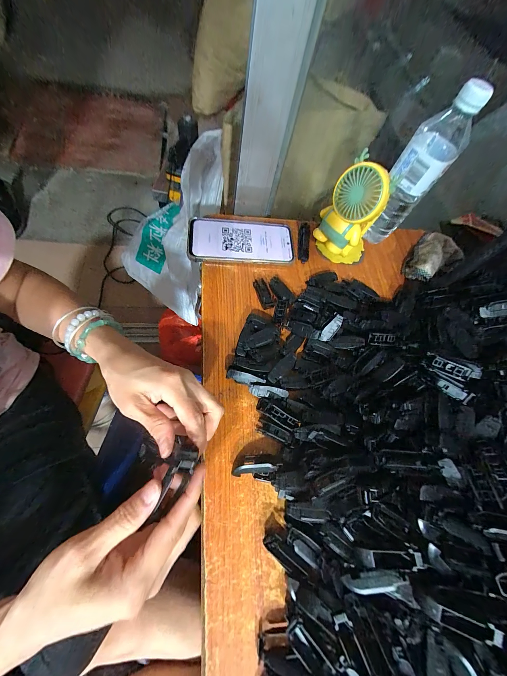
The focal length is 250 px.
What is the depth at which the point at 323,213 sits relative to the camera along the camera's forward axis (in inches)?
14.29

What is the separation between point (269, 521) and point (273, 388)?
0.458ft

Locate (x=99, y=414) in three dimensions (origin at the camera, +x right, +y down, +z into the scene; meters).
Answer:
(-0.499, 0.247, 0.803)

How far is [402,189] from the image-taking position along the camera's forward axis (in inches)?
14.26

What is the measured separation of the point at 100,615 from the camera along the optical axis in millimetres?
144

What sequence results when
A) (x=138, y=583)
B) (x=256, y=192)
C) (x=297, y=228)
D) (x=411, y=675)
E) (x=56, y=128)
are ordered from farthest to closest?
(x=56, y=128)
(x=297, y=228)
(x=256, y=192)
(x=411, y=675)
(x=138, y=583)

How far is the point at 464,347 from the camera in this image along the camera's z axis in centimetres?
31.5

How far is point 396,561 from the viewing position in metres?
0.23

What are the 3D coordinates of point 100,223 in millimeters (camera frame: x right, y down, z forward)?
(-685, -515, 1115)

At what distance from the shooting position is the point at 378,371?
0.32 metres

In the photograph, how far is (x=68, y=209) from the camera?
1142 mm

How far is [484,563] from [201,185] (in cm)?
76.5

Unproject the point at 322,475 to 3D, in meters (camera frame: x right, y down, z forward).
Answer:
(0.070, 0.140, 0.251)

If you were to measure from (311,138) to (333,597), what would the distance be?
2.240 ft

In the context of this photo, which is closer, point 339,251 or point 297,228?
point 339,251

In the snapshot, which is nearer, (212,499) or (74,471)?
(212,499)

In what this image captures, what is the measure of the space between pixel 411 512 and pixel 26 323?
46.3 cm

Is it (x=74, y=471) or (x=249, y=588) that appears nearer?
(x=249, y=588)

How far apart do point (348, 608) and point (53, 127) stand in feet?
6.59

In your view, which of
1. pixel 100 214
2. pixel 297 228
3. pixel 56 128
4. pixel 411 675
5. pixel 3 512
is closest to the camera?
pixel 411 675

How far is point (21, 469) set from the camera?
284 millimetres

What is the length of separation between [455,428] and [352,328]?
0.511ft

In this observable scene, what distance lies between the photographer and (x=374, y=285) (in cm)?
41.6
